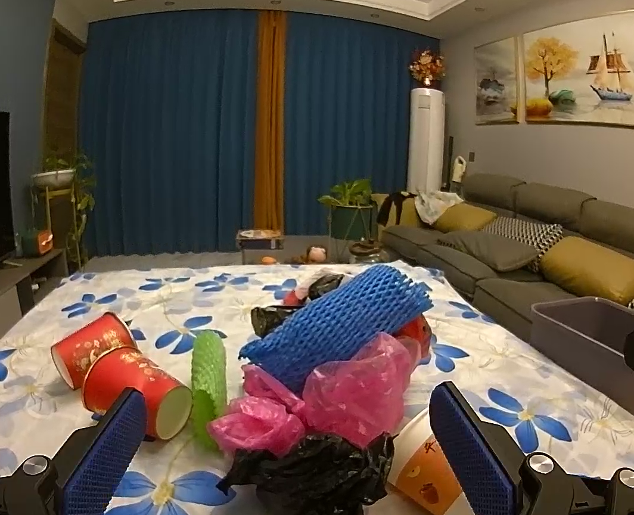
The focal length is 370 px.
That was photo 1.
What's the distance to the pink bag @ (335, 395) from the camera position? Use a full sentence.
Measured from the camera, the pink bag @ (335, 395) is 25 cm away.
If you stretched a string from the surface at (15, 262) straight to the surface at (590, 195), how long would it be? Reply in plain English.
Straight-line distance, the surface at (15, 262) to the surface at (590, 195): 343 cm.
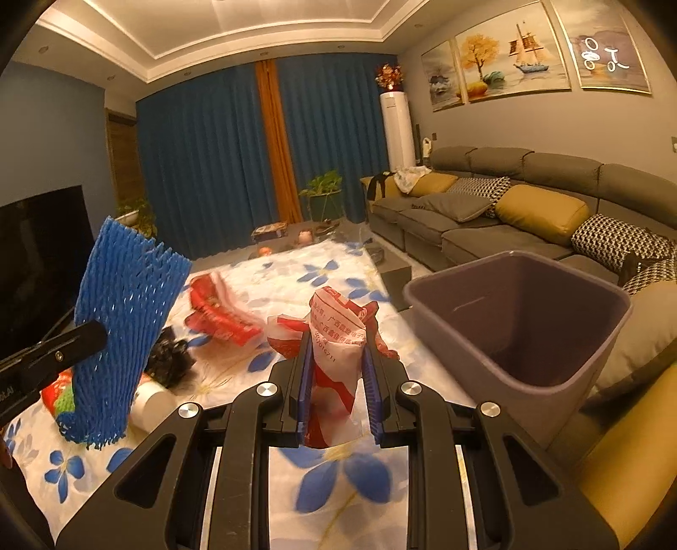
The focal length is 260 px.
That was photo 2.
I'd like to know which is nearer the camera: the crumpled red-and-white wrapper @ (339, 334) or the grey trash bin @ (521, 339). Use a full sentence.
In the depth comparison of the crumpled red-and-white wrapper @ (339, 334) and the grey trash bin @ (521, 339), the closer one is the crumpled red-and-white wrapper.
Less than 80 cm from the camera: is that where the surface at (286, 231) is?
no
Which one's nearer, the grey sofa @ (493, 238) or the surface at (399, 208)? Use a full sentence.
Of the surface at (399, 208) and the grey sofa @ (493, 238), the one nearer the lens is the grey sofa @ (493, 238).
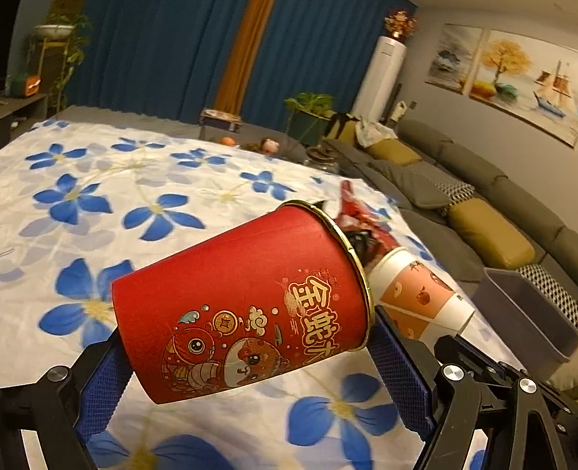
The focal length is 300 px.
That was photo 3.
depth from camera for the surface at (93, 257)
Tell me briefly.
The surface at (93, 257) sits 22 cm from the camera.
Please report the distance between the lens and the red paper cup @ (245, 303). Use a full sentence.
The estimated depth of the red paper cup @ (245, 303) from the camera is 9 cm.
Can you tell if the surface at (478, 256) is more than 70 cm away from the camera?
yes
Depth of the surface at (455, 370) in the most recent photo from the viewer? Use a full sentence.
The camera is separated from the surface at (455, 370) in the most recent photo by 7 cm.
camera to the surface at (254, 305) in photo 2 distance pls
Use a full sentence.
The camera is separated from the surface at (254, 305) in photo 2 by 42 cm.
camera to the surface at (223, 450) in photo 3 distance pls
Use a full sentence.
The estimated depth of the surface at (223, 450) in photo 3 from the camera is 14 cm.
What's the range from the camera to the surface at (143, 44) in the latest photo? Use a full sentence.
The depth of the surface at (143, 44) in the latest photo is 225 cm.
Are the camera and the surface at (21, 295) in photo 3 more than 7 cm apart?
yes
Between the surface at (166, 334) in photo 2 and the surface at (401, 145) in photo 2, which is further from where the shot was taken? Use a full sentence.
Between the surface at (401, 145) in photo 2 and the surface at (166, 334) in photo 2, the one lying at greater depth is the surface at (401, 145) in photo 2.
